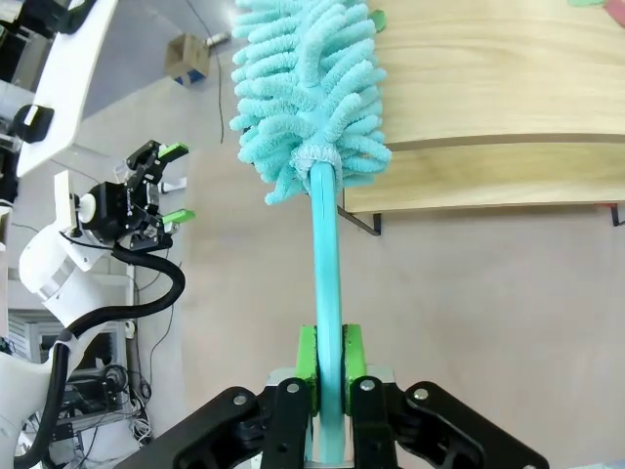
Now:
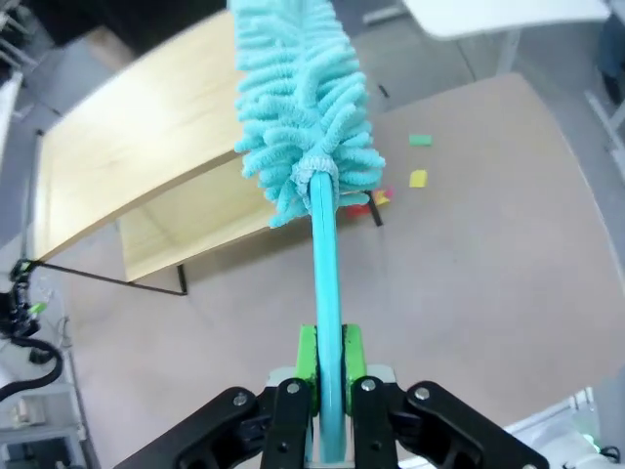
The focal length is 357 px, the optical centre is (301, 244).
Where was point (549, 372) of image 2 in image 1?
out of view
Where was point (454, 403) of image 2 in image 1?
on the gripper
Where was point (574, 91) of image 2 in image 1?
out of view
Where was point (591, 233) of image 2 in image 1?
out of view
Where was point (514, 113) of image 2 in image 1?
out of view
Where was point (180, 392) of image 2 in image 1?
hidden
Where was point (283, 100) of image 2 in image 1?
moved
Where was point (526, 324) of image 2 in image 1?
out of view
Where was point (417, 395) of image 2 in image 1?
on the gripper
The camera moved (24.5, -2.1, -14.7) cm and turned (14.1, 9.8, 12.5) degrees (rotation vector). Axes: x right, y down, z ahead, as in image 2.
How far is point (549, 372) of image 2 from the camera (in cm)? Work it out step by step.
Match in image 1: out of view, so can't triangulate
Estimated depth ~ 42.1 cm
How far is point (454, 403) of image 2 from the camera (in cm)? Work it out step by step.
Match in image 1: it moves with the camera, so can't triangulate
Estimated depth ~ 9.0 cm
